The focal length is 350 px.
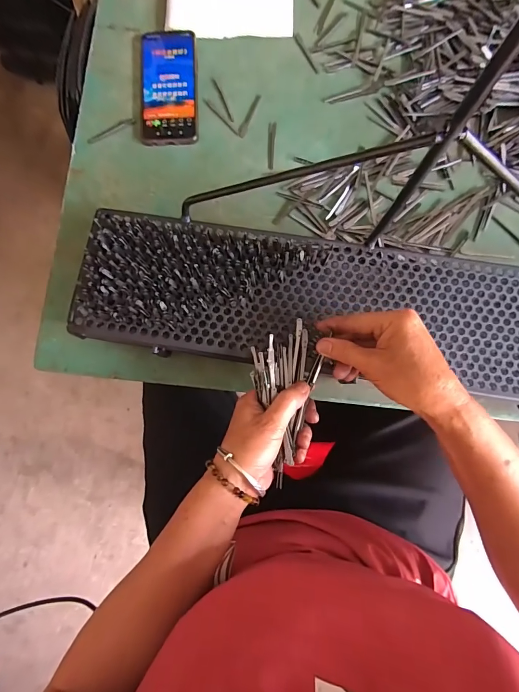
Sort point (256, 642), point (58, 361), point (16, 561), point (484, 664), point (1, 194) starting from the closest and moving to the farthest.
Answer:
point (484, 664) < point (256, 642) < point (58, 361) < point (16, 561) < point (1, 194)

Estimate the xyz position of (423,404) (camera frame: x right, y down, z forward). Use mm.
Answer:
(128, 46, 271)

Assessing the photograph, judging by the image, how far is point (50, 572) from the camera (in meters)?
1.02

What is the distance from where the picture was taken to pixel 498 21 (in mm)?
460

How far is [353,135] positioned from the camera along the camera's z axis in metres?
0.47

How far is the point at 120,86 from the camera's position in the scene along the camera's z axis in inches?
18.68

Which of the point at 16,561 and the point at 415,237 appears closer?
the point at 415,237

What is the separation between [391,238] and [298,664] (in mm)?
424

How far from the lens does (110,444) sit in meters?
1.00

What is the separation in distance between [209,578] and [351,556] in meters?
0.14

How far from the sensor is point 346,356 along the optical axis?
1.021 feet

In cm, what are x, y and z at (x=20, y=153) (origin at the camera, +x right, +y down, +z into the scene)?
(-77.0, -62.3, 111.9)

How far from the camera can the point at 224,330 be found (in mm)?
364

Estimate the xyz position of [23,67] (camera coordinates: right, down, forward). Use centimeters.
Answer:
(-72.9, -86.4, 107.3)

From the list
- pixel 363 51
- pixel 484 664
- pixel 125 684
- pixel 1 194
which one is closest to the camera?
pixel 484 664

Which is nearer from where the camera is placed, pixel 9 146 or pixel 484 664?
pixel 484 664

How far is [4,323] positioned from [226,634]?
46.88 inches

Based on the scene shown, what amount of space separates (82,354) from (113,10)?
49.1 cm

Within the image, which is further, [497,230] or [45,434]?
[45,434]

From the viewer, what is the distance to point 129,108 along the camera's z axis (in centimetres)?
47.5

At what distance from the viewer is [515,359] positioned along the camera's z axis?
362mm

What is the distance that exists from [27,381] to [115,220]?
0.90 meters

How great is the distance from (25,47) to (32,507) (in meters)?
1.36
